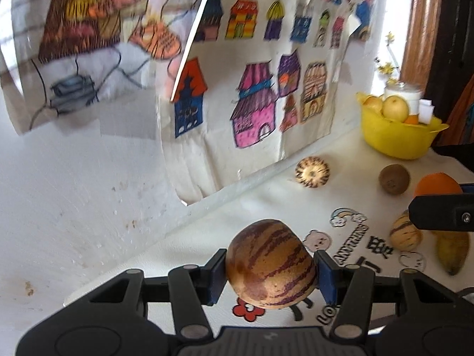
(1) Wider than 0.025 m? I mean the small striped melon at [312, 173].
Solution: Yes
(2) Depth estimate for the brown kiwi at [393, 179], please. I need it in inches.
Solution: 16
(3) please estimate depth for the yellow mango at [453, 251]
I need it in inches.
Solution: 11
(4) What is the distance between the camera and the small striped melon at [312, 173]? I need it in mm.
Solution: 393
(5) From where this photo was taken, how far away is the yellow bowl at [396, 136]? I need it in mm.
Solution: 475
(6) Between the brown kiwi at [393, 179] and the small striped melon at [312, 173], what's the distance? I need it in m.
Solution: 0.14
